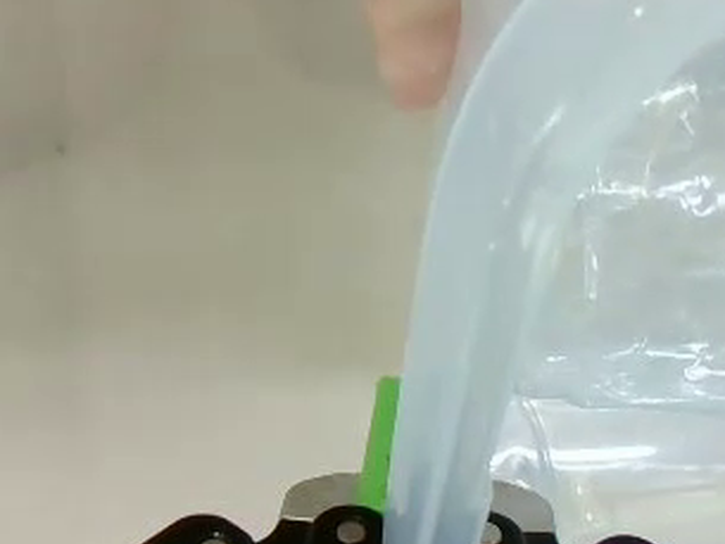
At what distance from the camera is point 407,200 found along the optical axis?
0.981 ft

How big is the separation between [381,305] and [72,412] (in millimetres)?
129

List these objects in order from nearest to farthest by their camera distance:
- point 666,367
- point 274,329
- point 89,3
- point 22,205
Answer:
point 666,367, point 89,3, point 22,205, point 274,329

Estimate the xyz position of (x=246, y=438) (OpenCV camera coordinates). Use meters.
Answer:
(-0.047, 0.068, 0.344)

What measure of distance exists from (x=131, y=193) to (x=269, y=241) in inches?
2.00

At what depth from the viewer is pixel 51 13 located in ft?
0.818

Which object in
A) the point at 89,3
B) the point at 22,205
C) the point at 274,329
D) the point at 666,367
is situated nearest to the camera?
the point at 666,367

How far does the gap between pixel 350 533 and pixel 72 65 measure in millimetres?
202

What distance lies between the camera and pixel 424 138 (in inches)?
11.35

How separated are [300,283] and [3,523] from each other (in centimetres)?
18.1

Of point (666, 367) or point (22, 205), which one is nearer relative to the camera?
point (666, 367)

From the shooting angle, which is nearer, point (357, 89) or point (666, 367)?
point (666, 367)

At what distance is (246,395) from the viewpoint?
33.2 centimetres

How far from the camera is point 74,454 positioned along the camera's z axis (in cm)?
33.7

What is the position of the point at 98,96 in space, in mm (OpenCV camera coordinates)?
(-85, -56, 266)

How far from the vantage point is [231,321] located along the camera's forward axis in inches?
12.39

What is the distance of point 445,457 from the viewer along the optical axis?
10.0 cm

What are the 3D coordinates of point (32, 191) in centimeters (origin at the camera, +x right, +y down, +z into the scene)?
(-11.2, -2.7, 27.8)

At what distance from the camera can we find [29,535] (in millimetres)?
358

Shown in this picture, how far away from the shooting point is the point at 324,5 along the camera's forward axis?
0.261m

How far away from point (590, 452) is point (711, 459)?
0.128 feet
